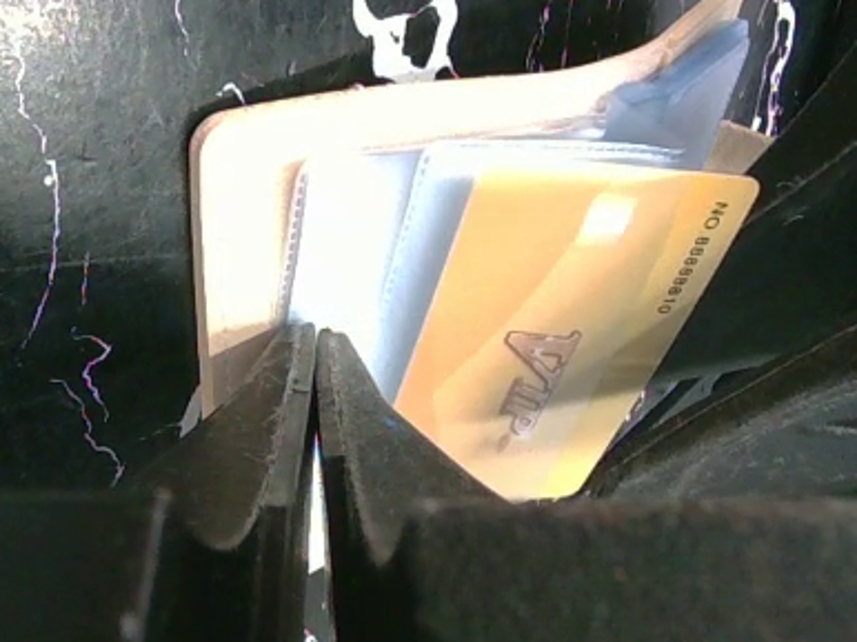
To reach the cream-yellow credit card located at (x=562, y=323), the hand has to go right.
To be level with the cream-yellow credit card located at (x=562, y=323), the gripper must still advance 7 millimeters.
